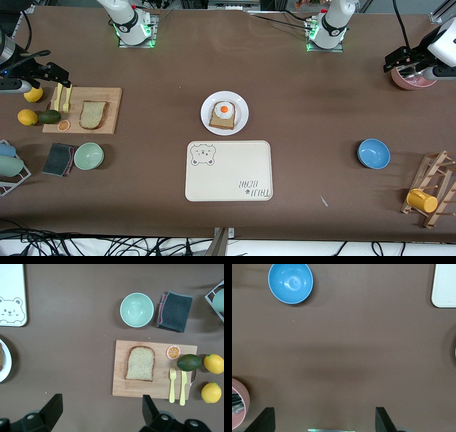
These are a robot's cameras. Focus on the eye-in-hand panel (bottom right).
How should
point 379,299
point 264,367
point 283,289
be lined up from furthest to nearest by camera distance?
point 264,367 → point 379,299 → point 283,289

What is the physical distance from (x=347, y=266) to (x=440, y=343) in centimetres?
41.7

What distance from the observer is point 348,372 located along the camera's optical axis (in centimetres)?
63.1

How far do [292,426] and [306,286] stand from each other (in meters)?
0.55

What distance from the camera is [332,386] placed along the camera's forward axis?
0.64 meters

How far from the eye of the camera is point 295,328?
1.912ft

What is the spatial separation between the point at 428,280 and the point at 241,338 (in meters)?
0.66

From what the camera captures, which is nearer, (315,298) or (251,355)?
(315,298)

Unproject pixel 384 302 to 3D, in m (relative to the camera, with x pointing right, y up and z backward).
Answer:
(0.133, 0.153, -0.572)

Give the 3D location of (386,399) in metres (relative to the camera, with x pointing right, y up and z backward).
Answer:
(0.162, -0.199, -0.666)

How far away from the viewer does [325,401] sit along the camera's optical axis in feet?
2.16

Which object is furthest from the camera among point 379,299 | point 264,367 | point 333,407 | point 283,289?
point 333,407

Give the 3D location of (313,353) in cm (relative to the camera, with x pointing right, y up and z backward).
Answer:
(-11.1, -2.0, -60.8)

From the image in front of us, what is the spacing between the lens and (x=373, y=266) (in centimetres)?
54.2

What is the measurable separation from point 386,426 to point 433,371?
0.60 m

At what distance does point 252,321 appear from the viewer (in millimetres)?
571

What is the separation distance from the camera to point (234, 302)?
55.1cm

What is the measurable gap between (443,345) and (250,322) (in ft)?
2.23

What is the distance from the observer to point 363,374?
63.7 centimetres

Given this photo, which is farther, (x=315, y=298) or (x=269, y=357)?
(x=269, y=357)

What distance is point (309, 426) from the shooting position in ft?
2.25

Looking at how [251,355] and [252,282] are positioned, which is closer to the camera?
[252,282]

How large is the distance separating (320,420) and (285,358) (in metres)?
0.29
